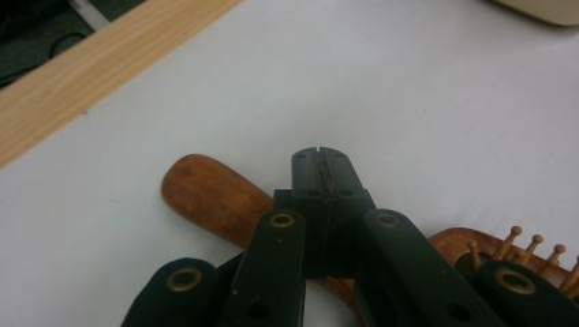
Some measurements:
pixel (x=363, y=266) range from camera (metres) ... 0.07
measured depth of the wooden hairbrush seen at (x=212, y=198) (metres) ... 0.13
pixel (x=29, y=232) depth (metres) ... 0.15
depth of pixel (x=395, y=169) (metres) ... 0.15
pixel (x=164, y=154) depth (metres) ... 0.16
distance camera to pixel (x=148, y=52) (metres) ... 0.21
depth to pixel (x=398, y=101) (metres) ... 0.16
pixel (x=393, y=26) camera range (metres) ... 0.19
